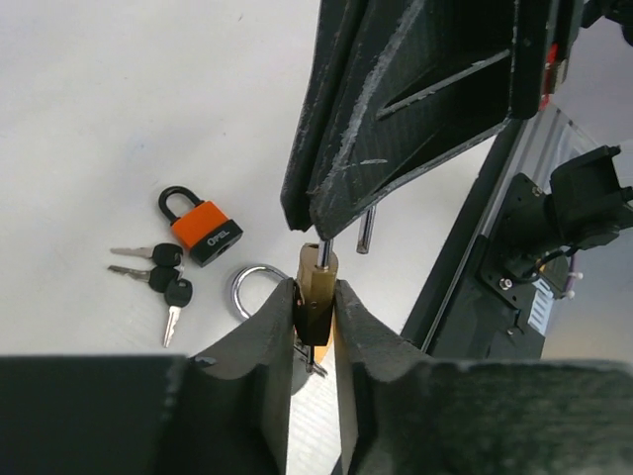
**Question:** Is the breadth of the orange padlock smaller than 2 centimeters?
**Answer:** No

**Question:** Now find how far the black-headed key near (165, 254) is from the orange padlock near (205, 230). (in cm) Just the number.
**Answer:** 3.7

